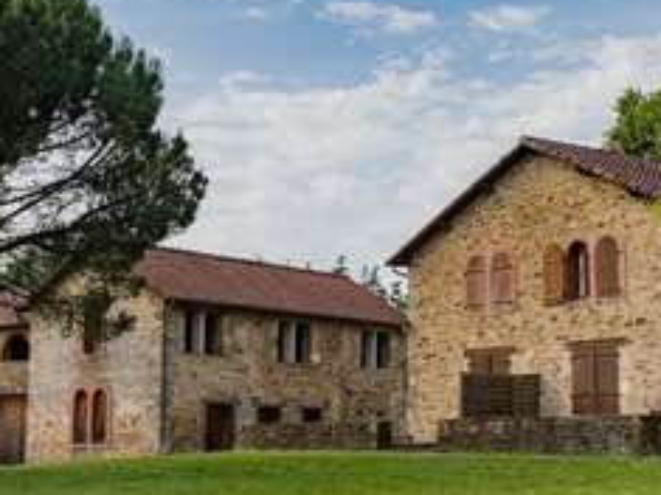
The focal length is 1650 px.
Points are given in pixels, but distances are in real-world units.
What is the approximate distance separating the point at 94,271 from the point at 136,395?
35.6 feet

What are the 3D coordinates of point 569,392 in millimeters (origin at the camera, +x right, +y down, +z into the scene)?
(5790, 3500, 40251)

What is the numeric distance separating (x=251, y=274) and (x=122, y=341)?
6008mm

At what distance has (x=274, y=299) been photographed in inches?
1963

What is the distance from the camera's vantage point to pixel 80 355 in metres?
48.5

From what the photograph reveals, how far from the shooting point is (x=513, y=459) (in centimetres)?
3153

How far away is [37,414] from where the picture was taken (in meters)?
49.6

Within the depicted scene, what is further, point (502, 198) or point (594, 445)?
point (502, 198)

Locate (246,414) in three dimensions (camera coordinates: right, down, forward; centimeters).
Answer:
(-244, 482, 4781)

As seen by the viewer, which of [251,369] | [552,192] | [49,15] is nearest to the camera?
[49,15]

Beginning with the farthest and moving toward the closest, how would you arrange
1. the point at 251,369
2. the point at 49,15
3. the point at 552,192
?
the point at 251,369 > the point at 552,192 > the point at 49,15

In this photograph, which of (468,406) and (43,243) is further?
(468,406)

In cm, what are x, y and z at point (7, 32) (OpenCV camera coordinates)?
(-624, -415, 3159)

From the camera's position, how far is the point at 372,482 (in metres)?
27.4

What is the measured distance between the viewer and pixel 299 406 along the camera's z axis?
50.0 meters

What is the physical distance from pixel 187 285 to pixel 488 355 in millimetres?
9654

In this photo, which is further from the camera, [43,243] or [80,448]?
[80,448]

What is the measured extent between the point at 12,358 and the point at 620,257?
21.0 metres

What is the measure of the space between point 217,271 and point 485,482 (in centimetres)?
2438

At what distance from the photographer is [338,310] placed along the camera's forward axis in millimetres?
51967

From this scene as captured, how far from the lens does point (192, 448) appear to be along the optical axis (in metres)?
46.4

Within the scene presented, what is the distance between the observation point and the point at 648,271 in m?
38.6

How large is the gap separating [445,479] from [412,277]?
17402 mm
